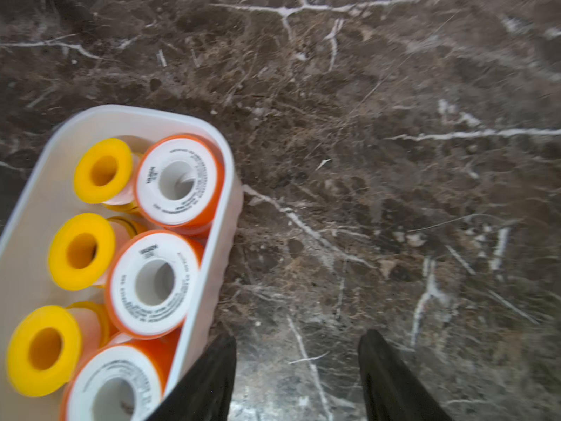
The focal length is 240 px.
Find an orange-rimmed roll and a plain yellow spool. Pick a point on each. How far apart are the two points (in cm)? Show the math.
Orange-rimmed roll: pixel (154, 272), depth ≈ 18.6 cm
Plain yellow spool: pixel (102, 174), depth ≈ 21.8 cm
Offset across the image ≈ 10.2 cm
Depth offset = 21.8 - 18.6 = 3.2 cm
Straight-line distance = √(offset across the image² + depth offset²) = √(10.2² + 3.2²) = 10.7 cm
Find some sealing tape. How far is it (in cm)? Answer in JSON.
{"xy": [91, 239], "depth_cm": 20.1}
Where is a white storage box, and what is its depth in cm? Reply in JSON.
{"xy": [28, 290], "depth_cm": 21.5}
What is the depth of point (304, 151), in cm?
24.6
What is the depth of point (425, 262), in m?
0.211
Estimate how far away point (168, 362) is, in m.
0.167
